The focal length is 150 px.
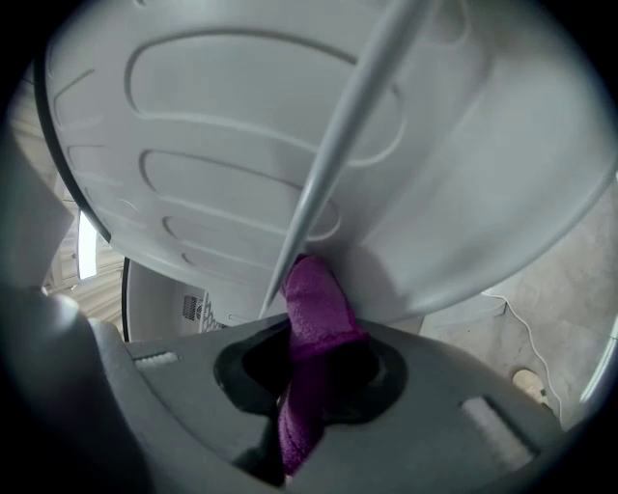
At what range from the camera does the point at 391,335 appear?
0.07m

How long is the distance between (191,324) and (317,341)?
55.4cm

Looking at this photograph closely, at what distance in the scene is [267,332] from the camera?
7.4cm

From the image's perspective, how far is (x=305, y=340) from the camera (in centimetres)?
7.3

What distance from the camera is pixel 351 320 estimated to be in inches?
3.22

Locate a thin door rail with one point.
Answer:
(328,163)

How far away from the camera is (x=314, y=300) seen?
0.286 feet

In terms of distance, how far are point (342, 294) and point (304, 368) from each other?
53mm

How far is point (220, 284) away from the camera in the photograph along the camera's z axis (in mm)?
165

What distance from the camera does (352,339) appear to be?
6.8 cm

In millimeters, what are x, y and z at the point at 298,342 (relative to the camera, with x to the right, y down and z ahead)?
(-9, 56, 74)

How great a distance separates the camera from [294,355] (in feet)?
0.23

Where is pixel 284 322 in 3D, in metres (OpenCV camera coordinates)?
(-0.019, 0.050, 0.086)

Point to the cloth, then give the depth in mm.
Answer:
(314,317), 79 mm
